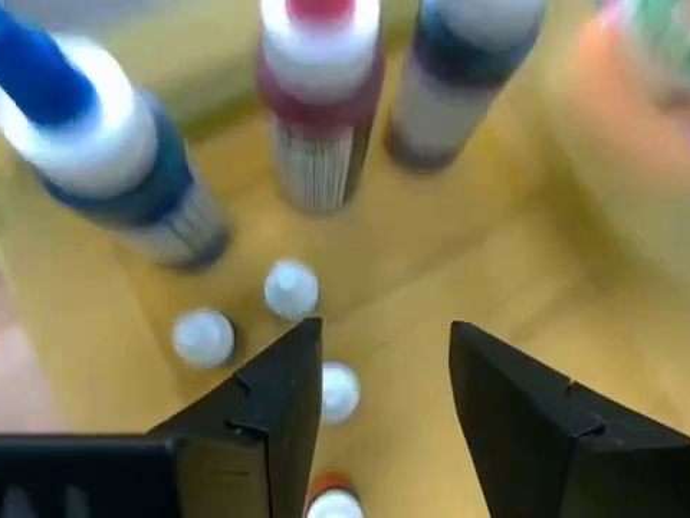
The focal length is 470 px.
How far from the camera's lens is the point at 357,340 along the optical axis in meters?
0.181

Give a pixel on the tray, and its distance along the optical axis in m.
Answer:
(493,245), 0.193 m

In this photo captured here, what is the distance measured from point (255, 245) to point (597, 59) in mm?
151

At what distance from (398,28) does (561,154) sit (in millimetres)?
86

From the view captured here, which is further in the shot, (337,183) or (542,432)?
(337,183)

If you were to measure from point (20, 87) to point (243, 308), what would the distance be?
0.370 feet

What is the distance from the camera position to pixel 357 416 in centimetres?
17.4

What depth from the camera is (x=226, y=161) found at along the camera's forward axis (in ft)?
0.635

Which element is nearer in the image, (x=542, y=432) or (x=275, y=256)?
(x=542, y=432)

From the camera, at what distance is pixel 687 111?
175 millimetres

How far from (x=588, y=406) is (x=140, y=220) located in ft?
0.352

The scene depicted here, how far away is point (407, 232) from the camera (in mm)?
192

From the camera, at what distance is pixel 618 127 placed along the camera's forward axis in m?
0.170

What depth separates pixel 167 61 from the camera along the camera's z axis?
152mm

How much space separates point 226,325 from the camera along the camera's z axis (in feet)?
0.484

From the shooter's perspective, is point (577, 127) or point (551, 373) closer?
point (551, 373)

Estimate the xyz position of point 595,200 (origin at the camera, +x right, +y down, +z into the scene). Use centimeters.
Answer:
(9.6, -2.2, 17.5)

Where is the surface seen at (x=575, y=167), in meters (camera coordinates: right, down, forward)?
(0.089, -0.035, 0.177)
